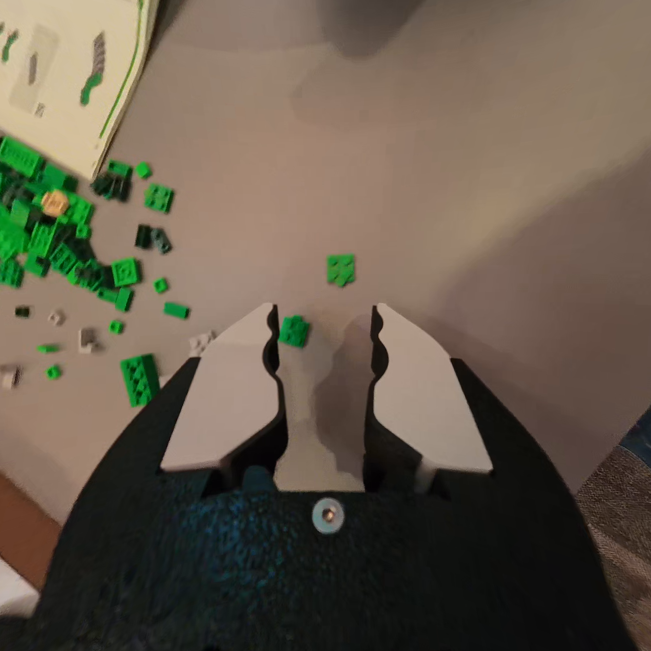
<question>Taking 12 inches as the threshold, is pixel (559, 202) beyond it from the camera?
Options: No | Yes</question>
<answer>No</answer>
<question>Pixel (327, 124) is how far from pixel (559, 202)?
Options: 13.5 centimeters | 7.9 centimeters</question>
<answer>13.5 centimeters</answer>
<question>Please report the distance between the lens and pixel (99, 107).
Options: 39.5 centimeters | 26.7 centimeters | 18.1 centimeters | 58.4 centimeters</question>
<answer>18.1 centimeters</answer>
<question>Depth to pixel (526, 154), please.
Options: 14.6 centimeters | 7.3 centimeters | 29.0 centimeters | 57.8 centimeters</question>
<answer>14.6 centimeters</answer>
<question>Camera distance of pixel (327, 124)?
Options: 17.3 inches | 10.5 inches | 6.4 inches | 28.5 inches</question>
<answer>6.4 inches</answer>
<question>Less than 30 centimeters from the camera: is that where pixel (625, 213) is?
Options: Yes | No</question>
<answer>Yes</answer>
